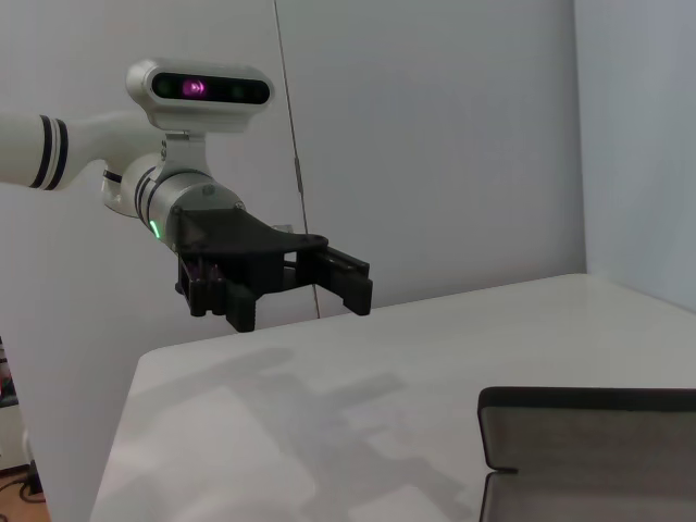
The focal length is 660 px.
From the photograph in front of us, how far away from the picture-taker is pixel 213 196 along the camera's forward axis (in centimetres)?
40.9

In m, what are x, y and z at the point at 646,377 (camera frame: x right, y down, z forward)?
(0.273, 0.108, 0.623)

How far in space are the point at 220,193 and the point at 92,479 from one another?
63.7 cm

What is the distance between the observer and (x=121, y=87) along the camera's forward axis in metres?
0.777

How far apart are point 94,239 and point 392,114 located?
40.8cm

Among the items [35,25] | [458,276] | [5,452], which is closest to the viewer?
[35,25]

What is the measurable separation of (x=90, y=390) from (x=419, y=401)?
0.471 meters

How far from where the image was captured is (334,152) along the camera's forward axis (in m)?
0.855

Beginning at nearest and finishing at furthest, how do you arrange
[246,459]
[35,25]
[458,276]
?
[246,459], [35,25], [458,276]

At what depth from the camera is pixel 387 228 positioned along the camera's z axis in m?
0.900

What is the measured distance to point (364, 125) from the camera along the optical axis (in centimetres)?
85.5

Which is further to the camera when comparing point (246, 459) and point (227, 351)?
point (227, 351)

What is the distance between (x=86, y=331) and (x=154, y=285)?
10.2 centimetres

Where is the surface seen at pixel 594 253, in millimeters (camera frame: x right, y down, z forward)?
(337, -12, 933)

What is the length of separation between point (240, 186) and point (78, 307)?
253 millimetres

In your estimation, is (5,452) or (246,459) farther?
(5,452)

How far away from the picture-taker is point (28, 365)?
2.737ft

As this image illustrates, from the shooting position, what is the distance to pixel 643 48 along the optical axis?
2.532 feet

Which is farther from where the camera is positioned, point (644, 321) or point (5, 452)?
point (5, 452)

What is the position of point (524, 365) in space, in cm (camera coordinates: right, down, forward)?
(17.3, 10.6, 67.7)

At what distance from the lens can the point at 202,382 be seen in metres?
0.714

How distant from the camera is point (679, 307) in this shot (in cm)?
79.7

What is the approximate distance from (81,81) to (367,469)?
554mm
